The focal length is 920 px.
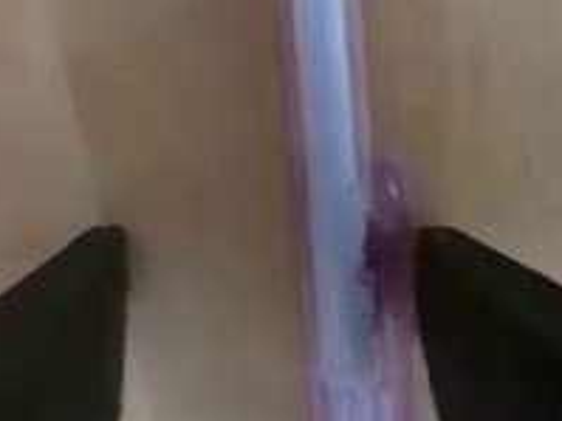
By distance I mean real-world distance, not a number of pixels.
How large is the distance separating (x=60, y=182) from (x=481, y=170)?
50 mm

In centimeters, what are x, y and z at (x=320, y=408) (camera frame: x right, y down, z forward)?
(0.5, 2.4, 11.7)

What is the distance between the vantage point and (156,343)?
0.114 metres

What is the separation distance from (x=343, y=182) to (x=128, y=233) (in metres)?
0.026

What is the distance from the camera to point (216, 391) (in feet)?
0.382

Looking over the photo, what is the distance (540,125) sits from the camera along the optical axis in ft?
0.360

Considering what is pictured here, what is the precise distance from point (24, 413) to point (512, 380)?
0.044 metres

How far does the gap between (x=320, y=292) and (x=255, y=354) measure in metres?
0.012

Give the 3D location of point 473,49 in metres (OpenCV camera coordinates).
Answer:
(0.022, -0.019, 0.106)

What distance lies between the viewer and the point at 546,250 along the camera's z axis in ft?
0.376

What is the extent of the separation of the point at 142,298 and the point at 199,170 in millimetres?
17

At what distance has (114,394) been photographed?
95 mm

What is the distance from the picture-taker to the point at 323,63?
105 millimetres

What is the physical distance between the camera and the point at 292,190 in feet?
0.358

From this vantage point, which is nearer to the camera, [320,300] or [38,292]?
[38,292]

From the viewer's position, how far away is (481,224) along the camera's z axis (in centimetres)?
11.3

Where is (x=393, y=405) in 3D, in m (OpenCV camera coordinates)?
(0.014, 0.024, 0.117)

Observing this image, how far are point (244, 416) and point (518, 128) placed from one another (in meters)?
0.049

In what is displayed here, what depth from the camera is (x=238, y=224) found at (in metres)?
0.110
